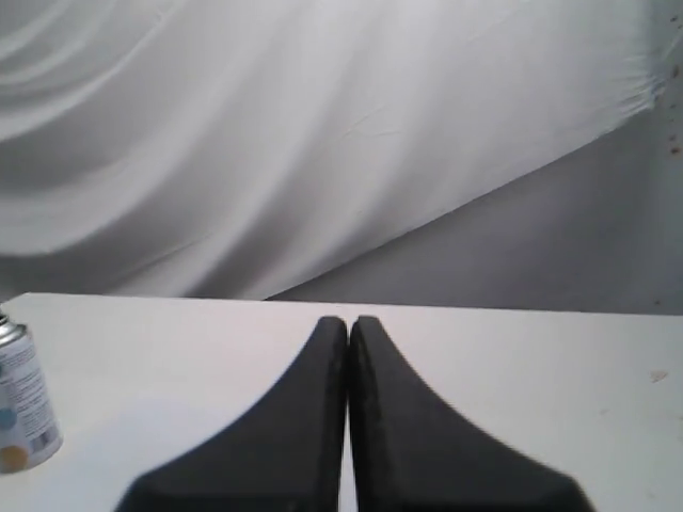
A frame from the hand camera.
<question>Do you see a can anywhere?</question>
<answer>Yep</answer>
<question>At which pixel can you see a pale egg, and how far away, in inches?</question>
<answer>I can't spot any pale egg.</answer>
